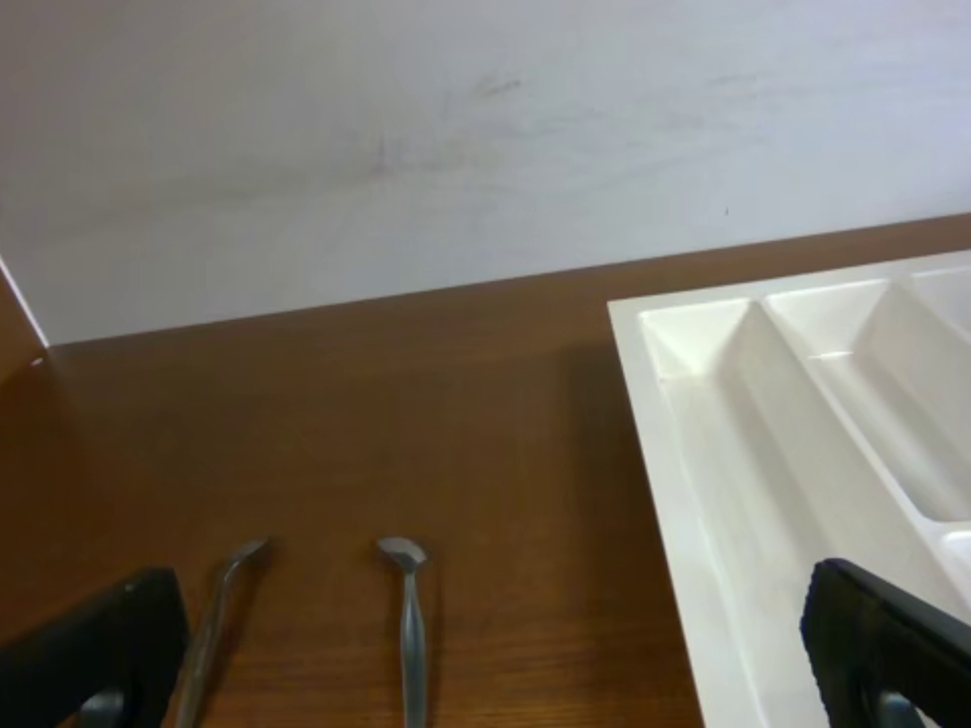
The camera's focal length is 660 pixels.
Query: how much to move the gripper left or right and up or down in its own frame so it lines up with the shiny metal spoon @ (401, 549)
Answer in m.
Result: You'd move 0.050m left and 0.158m down.
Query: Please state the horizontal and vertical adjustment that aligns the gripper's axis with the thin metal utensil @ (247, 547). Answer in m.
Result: It's 0.137m left and 0.174m down.
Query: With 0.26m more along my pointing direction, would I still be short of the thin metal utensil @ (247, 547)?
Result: no
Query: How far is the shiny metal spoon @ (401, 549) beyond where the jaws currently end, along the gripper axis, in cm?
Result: Around 18.8cm to go.
